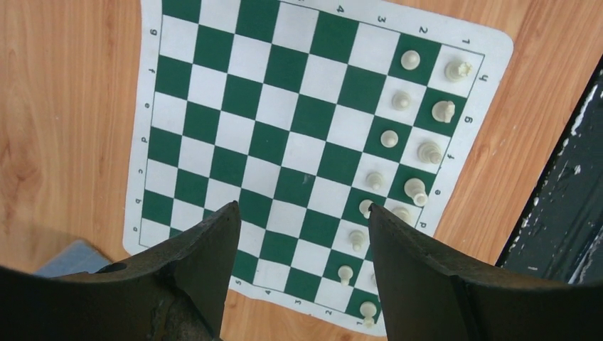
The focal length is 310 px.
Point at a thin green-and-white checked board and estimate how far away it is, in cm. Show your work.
Pixel: (273, 76)
Edges: (137, 88), (453, 189)
Size in the image = sqrt((453 - 137)**2 + (189 - 88)**2) = 332 px
Real size ~ 33.5 cm
Distance from the camera = focal length * real size / size in the image = 310 * 33.5 / 332 = 31.3 cm
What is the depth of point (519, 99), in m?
0.268
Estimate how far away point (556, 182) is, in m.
0.282
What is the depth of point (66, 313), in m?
0.045
